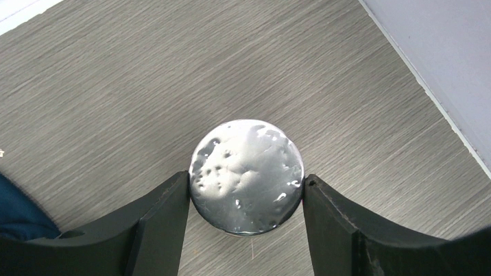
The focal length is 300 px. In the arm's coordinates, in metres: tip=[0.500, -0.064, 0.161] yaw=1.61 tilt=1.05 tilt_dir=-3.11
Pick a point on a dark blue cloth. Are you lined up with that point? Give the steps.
Dark blue cloth: at (1, 211)
Going straight down, the gripper lands at: (244, 180)
Gap right in the image ≈ -0.215 m
Gap up in the image ≈ -0.020 m
Image right, in the arm's axes = (cos(yaw), sin(yaw)) = (cos(1.61), sin(1.61)) = (-0.039, 0.999)
Image up, in the arm's axes = (-sin(yaw), cos(yaw)) = (-0.999, -0.039)
Move = gap right * image right + gap up * image up = -0.215 * (-0.039, 0.999) + (-0.020) * (-0.999, -0.039) = (0.028, -0.214) m
Target = tip + move = (0.500, -0.064) + (0.028, -0.214) = (0.528, -0.278) m
Distance to move = sqrt(0.028^2 + (-0.214)^2) = 0.216 m
Lined up (within 0.02 m)? 0.216 >= 0.02, so no
